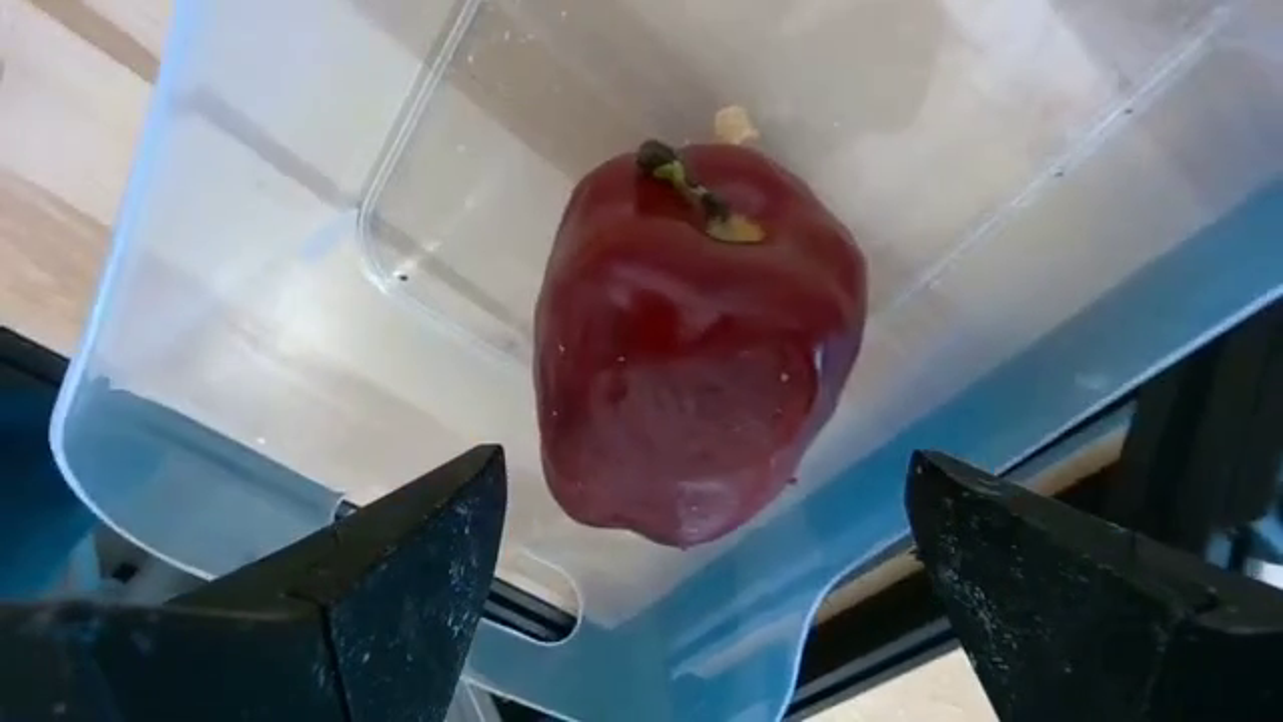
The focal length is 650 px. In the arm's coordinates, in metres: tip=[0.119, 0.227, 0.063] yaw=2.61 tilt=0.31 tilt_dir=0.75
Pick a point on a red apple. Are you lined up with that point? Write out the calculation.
Red apple: pixel (700, 341)
Where the gripper would land: (714, 442)
Offset right in the picture ≈ -0.004 m
Offset up in the picture ≈ 0.020 m
Picture right, in the arm's axes = (cos(yaw), sin(yaw)) = (cos(2.61), sin(2.61)) = (-0.862, 0.507)
Picture up, in the arm's axes = (-sin(yaw), cos(yaw)) = (-0.507, -0.862)
Move = offset right · picture right + offset up · picture up = -0.004 · (-0.862, 0.507) + 0.020 · (-0.507, -0.862) = (-0.007, -0.019) m
New position = tip + move = (0.119, 0.227) + (-0.007, -0.019) = (0.112, 0.208) m
Length of the move = √((-0.007)² + (-0.019)²) = 0.02025 m
Lined up (within 0.02 m)? 0.02025 ≥ 0.02, so no
